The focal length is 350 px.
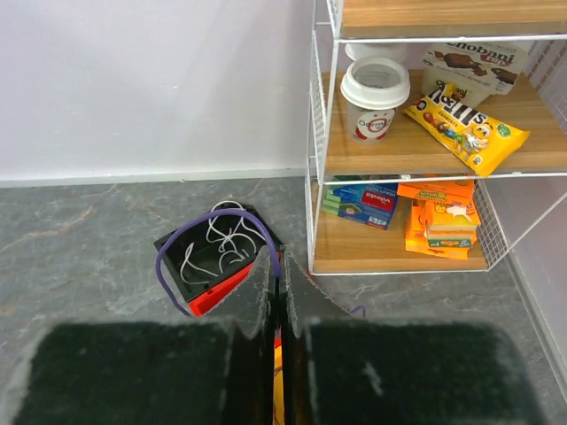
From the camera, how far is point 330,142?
0.41 metres

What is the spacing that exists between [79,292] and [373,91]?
0.56 metres

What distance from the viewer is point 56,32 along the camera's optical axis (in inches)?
19.54

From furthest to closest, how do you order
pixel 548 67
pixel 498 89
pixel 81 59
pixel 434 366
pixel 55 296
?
1. pixel 55 296
2. pixel 81 59
3. pixel 548 67
4. pixel 498 89
5. pixel 434 366

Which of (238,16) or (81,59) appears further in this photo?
(81,59)

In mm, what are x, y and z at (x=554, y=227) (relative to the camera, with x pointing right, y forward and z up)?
(414, 521, -23)

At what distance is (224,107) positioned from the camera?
610mm

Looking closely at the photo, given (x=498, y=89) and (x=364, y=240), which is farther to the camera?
(x=364, y=240)

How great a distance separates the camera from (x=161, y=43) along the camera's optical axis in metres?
0.51

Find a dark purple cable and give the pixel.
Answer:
[158, 264]

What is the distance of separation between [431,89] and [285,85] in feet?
0.79

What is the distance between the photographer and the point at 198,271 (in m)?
0.59

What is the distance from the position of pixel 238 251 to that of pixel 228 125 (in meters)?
0.23

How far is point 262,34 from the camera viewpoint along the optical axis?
1.662 ft

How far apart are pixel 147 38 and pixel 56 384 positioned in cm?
57.8

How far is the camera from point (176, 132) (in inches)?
25.66

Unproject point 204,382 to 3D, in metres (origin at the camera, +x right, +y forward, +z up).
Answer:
(-0.009, 0.040, -0.020)

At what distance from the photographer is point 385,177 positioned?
402mm

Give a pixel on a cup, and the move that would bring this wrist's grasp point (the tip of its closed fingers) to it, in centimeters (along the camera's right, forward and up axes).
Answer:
(374, 88), offset (9.4, 19.3, 14.1)

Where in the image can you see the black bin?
(174,249)
